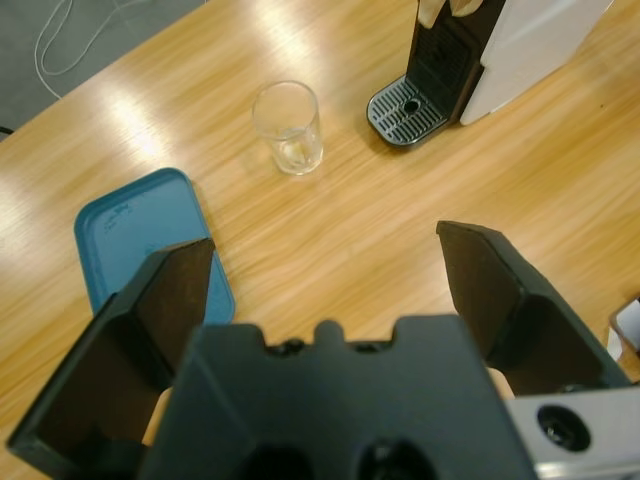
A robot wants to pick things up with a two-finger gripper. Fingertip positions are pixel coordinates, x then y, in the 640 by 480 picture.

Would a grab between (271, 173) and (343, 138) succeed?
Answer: No

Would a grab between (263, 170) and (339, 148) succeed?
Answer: No

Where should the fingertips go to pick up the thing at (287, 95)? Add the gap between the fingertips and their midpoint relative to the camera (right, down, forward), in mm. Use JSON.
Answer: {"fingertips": [[252, 138], [326, 111]], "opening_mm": 90, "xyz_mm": [-43, -155, 343]}

